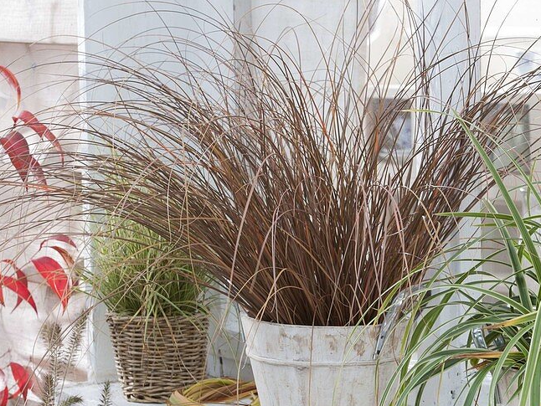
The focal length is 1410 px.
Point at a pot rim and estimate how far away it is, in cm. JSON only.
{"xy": [311, 326], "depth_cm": 156.4}
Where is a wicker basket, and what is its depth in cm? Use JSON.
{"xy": [158, 353], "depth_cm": 184.6}
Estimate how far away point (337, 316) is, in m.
1.576
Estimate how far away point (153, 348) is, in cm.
183.7
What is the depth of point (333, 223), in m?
1.541
